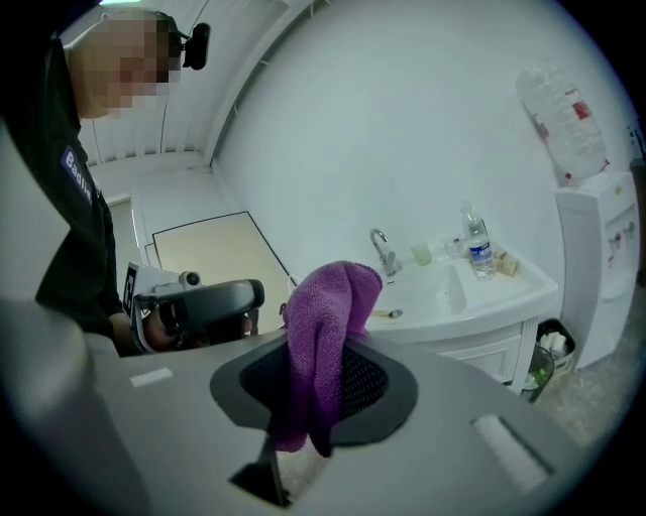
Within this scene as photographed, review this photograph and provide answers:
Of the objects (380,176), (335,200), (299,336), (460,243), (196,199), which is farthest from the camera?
(196,199)

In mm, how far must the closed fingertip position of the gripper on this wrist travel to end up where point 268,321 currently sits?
1094

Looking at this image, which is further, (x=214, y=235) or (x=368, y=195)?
(x=214, y=235)

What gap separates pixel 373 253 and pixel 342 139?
2.154 feet

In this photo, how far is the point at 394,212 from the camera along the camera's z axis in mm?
701

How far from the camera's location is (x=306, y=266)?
1174mm

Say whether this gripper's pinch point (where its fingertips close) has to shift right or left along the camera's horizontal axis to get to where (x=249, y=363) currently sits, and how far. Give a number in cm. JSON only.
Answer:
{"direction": "left", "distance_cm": 2.6}

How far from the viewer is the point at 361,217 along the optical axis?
2.638 ft

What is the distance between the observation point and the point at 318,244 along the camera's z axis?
1.035m

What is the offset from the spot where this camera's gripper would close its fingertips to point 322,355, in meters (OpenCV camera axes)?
(0.007, 0.005, -0.027)

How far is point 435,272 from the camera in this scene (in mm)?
593

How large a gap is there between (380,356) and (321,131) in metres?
1.043

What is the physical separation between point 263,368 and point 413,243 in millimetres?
799

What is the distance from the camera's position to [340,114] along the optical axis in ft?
2.178

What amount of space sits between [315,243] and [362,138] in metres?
0.696

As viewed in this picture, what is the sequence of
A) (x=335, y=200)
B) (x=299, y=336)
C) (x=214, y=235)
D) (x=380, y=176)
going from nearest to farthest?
1. (x=299, y=336)
2. (x=380, y=176)
3. (x=335, y=200)
4. (x=214, y=235)

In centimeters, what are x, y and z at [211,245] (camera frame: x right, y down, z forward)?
(-86.7, -7.4, 104.1)

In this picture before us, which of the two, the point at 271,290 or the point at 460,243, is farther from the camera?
the point at 271,290

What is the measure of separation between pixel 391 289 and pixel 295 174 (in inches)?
36.43

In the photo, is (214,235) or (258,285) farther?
(214,235)

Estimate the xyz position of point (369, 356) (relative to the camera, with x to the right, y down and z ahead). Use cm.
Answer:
(2.3, 5.0, 6.6)

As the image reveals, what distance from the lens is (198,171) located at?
1394 mm

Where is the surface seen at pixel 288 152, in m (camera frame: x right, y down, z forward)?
(-0.239, -0.712, 0.934)

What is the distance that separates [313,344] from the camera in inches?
3.24

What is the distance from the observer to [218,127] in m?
1.123

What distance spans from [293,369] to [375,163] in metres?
0.839

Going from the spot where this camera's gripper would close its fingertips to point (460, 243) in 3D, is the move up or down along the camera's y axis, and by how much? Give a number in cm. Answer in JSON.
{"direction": "up", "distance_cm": 10.2}
